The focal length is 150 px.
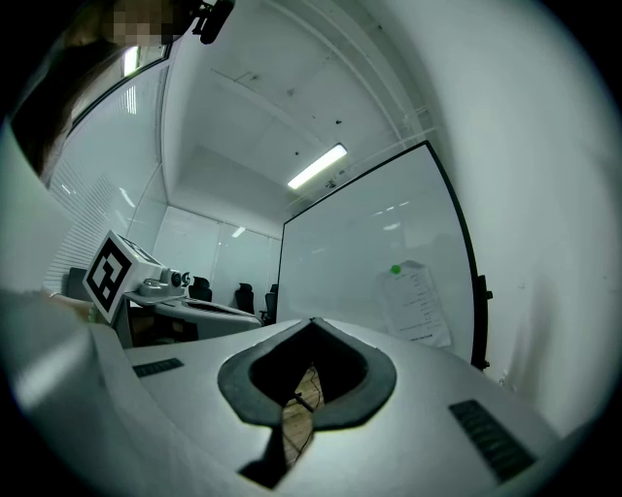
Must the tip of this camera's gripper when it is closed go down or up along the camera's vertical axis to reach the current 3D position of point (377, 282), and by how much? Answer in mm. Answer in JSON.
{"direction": "down", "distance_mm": 88}

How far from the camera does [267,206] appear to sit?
3.502m

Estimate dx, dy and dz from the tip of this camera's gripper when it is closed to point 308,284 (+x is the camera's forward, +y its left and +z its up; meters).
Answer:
(0.764, 0.015, -0.176)

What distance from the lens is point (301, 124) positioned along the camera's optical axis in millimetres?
1944

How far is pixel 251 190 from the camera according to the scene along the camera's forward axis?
324.8 centimetres

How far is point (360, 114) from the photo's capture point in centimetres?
174.8

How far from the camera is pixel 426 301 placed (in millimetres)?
383

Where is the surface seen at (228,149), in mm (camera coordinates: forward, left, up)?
(2437, 1702, 1989)

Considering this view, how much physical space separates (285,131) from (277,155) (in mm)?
591

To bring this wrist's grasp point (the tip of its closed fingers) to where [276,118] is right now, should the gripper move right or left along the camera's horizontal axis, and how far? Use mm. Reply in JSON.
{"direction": "left", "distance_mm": 579}

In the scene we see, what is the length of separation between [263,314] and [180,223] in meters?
2.390

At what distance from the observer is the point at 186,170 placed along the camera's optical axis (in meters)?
2.258

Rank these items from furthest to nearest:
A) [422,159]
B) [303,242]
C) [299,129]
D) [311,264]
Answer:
[299,129] → [303,242] → [311,264] → [422,159]

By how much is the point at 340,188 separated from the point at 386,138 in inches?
90.22

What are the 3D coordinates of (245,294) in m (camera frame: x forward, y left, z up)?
(2.605, 1.284, -0.915)

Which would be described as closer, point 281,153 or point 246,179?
point 281,153

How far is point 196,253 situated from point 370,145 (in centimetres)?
376.3

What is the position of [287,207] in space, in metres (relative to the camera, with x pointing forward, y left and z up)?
(3.902, 0.686, 1.094)

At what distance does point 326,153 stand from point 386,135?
1.305m

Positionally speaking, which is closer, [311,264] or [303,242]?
[311,264]

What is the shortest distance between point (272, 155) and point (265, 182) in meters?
0.979

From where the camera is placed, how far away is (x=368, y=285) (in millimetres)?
567

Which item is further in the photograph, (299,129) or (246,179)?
(246,179)

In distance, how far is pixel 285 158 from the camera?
274.7 centimetres

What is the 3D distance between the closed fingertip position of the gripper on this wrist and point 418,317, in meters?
0.481

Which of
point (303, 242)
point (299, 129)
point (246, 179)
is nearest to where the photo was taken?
point (303, 242)

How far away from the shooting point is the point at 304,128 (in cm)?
198.8
